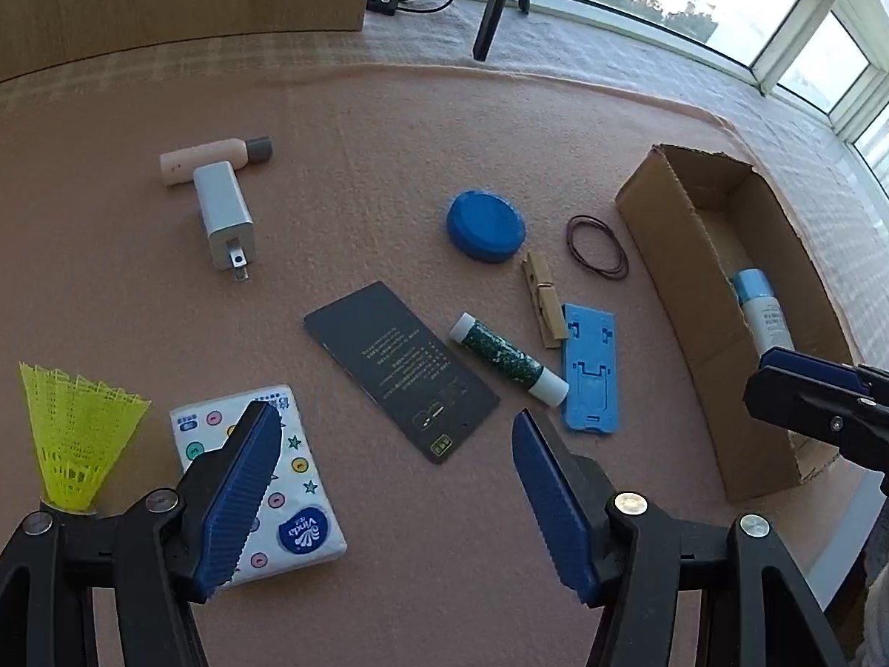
The blue lid at pixel (487, 228) less wide than 1 inch?
Answer:
no
The yellow shuttlecock vs the blue lid at pixel (487, 228), which is nearer the lens?
Answer:
the yellow shuttlecock
What's the span of the dark card along its longest direction?
Answer:
3.8 inches
how far between the cardboard box at pixel (692, 238) and the bottle at pixel (754, 291)
Answer:
4.2 inches
The cardboard box — depth?
Answer:
10.0 inches
